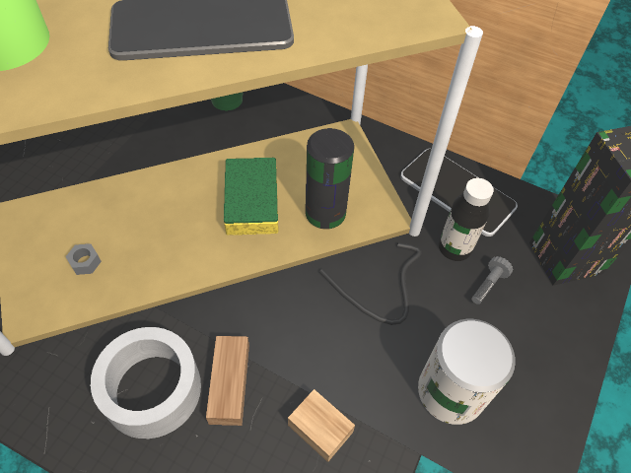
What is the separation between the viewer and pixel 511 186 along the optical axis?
0.807 m

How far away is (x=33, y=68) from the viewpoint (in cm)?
46.3

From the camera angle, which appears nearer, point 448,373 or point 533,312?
point 448,373

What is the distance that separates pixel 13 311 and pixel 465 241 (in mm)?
533

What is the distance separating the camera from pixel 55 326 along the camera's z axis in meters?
0.659

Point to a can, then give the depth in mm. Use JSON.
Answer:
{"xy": [465, 371], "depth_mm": 540}

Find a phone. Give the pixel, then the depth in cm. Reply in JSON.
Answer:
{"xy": [197, 28], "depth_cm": 48.4}

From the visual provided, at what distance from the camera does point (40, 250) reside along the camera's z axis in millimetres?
715

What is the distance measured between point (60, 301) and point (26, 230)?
11.9 cm

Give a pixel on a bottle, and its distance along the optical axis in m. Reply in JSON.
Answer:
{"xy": [466, 220], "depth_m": 0.667}

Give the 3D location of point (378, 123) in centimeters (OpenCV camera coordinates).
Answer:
(9.3, -16.8, 86.7)

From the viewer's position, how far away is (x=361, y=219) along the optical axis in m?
0.755

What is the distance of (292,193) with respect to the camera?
0.775 meters

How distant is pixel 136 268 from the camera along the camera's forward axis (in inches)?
27.74

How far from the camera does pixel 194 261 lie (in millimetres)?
712

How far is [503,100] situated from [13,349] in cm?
91.2

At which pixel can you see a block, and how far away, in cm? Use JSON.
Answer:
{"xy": [320, 425], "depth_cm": 59.1}

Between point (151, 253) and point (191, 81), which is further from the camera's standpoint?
point (151, 253)

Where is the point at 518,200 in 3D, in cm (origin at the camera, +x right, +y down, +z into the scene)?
(27.6, -4.9, 79.4)

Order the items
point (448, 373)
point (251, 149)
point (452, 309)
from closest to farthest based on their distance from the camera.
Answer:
point (448, 373) < point (452, 309) < point (251, 149)

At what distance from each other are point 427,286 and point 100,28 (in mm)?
456
